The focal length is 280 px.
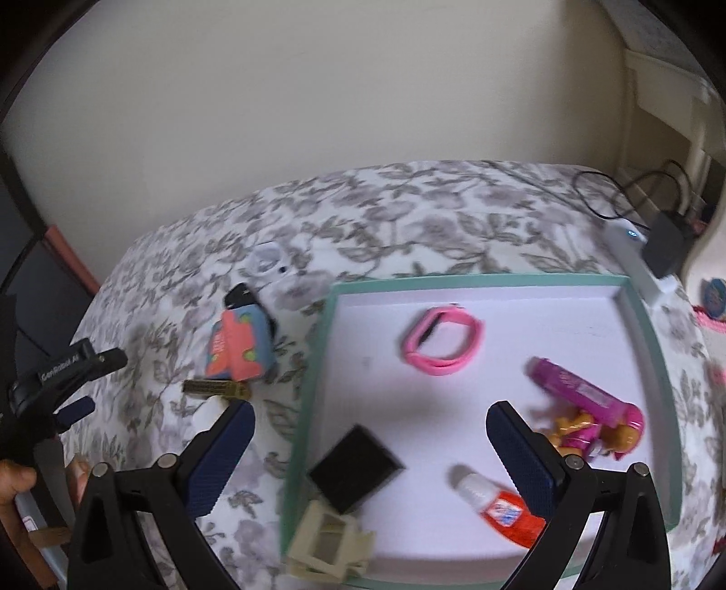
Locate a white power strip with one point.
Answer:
[635, 259]

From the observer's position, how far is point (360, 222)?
0.35m

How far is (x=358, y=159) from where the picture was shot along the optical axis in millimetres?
458

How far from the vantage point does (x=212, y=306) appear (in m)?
0.33

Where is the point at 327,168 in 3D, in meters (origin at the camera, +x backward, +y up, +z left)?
(-0.478, 0.291, 0.078)

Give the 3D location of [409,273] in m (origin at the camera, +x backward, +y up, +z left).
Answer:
(-0.279, 0.047, -0.042)

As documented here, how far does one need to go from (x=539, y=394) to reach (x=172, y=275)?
563 mm

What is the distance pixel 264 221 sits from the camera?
0.42 metres

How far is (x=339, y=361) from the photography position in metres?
0.24

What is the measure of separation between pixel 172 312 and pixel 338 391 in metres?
0.31

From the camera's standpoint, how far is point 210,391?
22.8 centimetres

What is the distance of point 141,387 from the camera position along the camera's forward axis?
279 mm

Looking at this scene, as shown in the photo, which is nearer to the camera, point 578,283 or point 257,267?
point 578,283

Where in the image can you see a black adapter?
(665, 248)

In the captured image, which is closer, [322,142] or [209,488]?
[209,488]

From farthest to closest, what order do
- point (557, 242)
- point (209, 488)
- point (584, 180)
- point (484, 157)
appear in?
1. point (484, 157)
2. point (584, 180)
3. point (557, 242)
4. point (209, 488)

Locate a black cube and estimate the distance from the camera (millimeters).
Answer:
(354,472), 154 millimeters

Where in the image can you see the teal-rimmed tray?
(645, 331)

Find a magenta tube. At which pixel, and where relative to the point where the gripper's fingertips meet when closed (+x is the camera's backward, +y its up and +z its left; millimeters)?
(579, 390), offset (-15, -11, -140)

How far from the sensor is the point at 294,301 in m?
0.29

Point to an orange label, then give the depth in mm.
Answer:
(499,506), 126 mm

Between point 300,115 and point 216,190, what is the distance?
282mm

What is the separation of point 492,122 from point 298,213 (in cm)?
37.5
